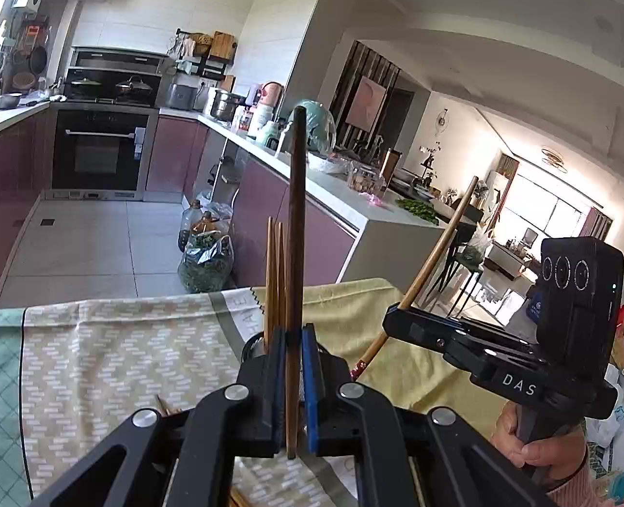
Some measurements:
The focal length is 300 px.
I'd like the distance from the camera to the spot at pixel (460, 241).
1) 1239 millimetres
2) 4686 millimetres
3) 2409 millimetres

3

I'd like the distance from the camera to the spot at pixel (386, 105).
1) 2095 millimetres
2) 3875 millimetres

2

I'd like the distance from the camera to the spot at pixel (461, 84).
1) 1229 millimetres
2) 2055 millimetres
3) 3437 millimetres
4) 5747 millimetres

3

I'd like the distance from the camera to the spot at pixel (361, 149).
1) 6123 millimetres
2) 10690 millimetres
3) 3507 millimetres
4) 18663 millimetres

3

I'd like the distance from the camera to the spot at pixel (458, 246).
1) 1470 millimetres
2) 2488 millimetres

2

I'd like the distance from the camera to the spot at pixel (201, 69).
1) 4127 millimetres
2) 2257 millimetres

2

